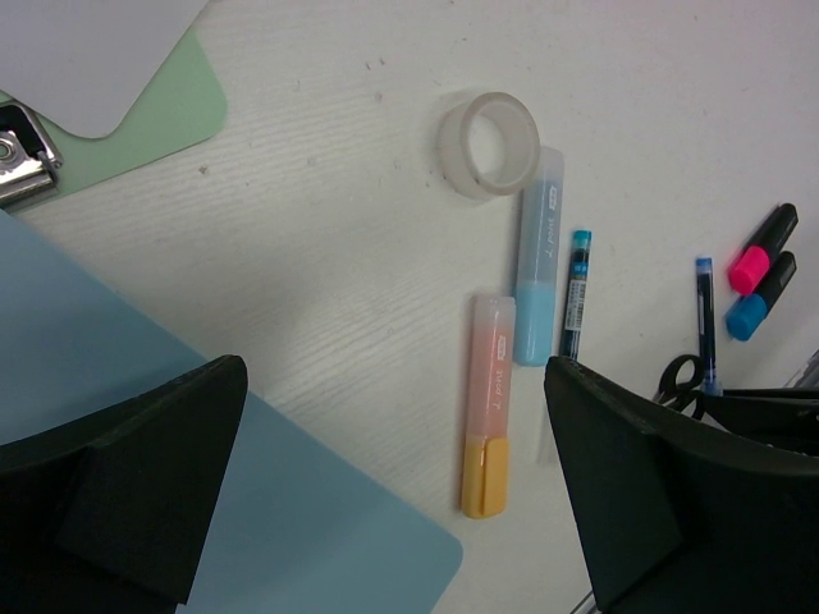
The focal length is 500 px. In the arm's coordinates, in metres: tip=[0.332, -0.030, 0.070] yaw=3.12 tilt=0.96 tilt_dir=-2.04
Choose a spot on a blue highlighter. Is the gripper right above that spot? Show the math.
Blue highlighter: pixel (744, 319)
Spot straight below the gripper: (305, 344)
Error right in the picture ≈ 0.356 m
Error up in the picture ≈ -0.001 m
Picture right, in the arm's axes = (cos(yaw), sin(yaw)) = (cos(3.12), sin(3.12)) = (-1.000, 0.022)
Picture up, in the arm's axes = (-sin(yaw), cos(yaw)) = (-0.022, -1.000)
Move = error right · picture right + error up · picture up = 0.356 · (-1.000, 0.022) + (-0.001) · (-0.022, -1.000) = (-0.356, 0.009) m
New position = tip + move = (0.332, -0.030) + (-0.356, 0.009) = (-0.024, -0.021) m
Length of the move = √((-0.356)² + 0.009²) = 0.356 m
Lined up (within 0.02 m)? 0.356 ≥ 0.02, so no
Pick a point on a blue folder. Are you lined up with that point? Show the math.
Blue folder: pixel (309, 537)
Spot straight below the gripper: (305, 344)
Error right in the picture ≈ -0.002 m
Error up in the picture ≈ -0.082 m
Picture right, in the arm's axes = (cos(yaw), sin(yaw)) = (cos(3.12), sin(3.12)) = (-1.000, 0.022)
Picture up, in the arm's axes = (-sin(yaw), cos(yaw)) = (-0.022, -1.000)
Move = error right · picture right + error up · picture up = -0.002 · (-1.000, 0.022) + (-0.082) · (-0.022, -1.000) = (0.004, 0.082) m
New position = tip + move = (0.332, -0.030) + (0.004, 0.082) = (0.336, 0.052) m
Length of the move = √(0.004² + 0.082²) = 0.082 m
Lined up (within 0.02 m)? 0.082 ≥ 0.02, so no
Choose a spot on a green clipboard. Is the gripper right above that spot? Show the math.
Green clipboard: pixel (181, 109)
Spot straight below the gripper: (305, 344)
Error right in the picture ≈ -0.048 m
Error up in the picture ≈ 0.090 m
Picture right, in the arm's axes = (cos(yaw), sin(yaw)) = (cos(3.12), sin(3.12)) = (-1.000, 0.022)
Picture up, in the arm's axes = (-sin(yaw), cos(yaw)) = (-0.022, -1.000)
Move = error right · picture right + error up · picture up = -0.048 · (-1.000, 0.022) + 0.090 · (-0.022, -1.000) = (0.046, -0.091) m
New position = tip + move = (0.332, -0.030) + (0.046, -0.091) = (0.378, -0.121) m
Length of the move = √(0.046² + (-0.091)²) = 0.102 m
Lined up (within 0.02 m)? 0.102 ≥ 0.02, so no
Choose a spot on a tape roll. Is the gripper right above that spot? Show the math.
Tape roll: pixel (513, 120)
Spot straight below the gripper: (305, 344)
Error right in the picture ≈ 0.105 m
Error up in the picture ≈ 0.108 m
Picture right, in the arm's axes = (cos(yaw), sin(yaw)) = (cos(3.12), sin(3.12)) = (-1.000, 0.022)
Picture up, in the arm's axes = (-sin(yaw), cos(yaw)) = (-0.022, -1.000)
Move = error right · picture right + error up · picture up = 0.105 · (-1.000, 0.022) + 0.108 · (-0.022, -1.000) = (-0.107, -0.106) m
New position = tip + move = (0.332, -0.030) + (-0.107, -0.106) = (0.225, -0.136) m
Length of the move = √((-0.107)² + (-0.106)²) = 0.151 m
Lined up (within 0.02 m)? 0.151 ≥ 0.02, so no
